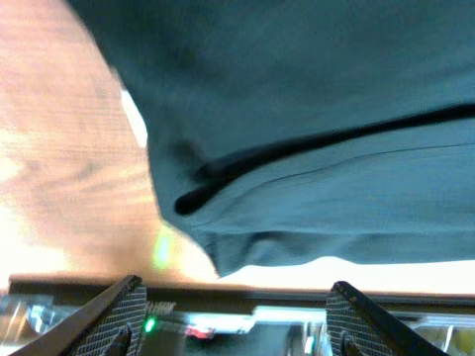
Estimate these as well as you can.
**Question:** how much to move the arm left or right and up or down so it lines up with the dark fabric at (x=258, y=77)
**Answer:** Right by 0.8 centimeters; up by 5.5 centimeters

**Question:** How far forward until the jaws are level with the dark fabric at (x=258, y=77)?
**Answer:** Roughly 4.3 centimeters

